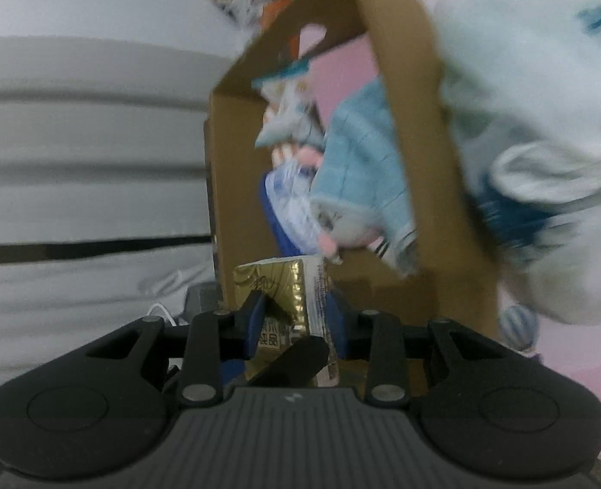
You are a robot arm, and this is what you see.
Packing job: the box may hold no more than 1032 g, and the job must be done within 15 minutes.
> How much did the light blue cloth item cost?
I can't tell its price from the photo.
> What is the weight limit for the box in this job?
1032 g
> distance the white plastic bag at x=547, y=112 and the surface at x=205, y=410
181 millimetres
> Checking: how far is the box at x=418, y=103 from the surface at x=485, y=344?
169 millimetres
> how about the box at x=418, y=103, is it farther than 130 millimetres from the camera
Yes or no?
Yes
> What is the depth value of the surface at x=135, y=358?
67 millimetres
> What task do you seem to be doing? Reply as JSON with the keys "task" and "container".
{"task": "moving an item into or out of a container", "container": "cardboard box"}
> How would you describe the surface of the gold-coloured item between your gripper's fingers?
It looks shiny and reflective, with a crinkled, foil-like finish.
